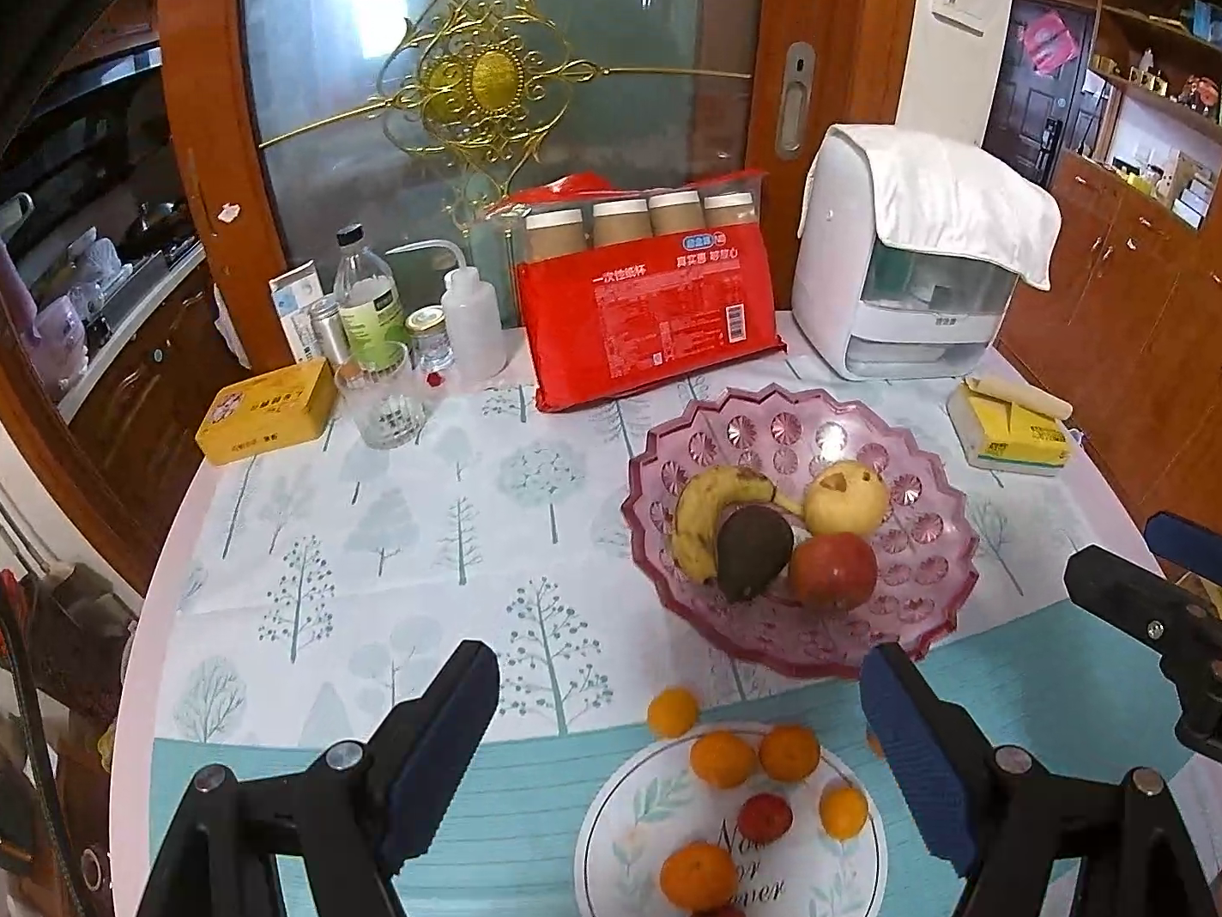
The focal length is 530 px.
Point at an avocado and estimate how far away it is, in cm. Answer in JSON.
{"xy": [754, 544], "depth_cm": 37.5}
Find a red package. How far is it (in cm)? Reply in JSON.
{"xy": [616, 320], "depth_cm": 48.7}
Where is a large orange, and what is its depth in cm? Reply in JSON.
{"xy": [698, 878], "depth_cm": 24.6}
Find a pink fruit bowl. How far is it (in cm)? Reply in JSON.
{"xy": [778, 433], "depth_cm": 47.3}
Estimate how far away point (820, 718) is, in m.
0.347
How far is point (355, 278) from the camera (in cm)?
46.5
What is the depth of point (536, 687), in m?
0.353
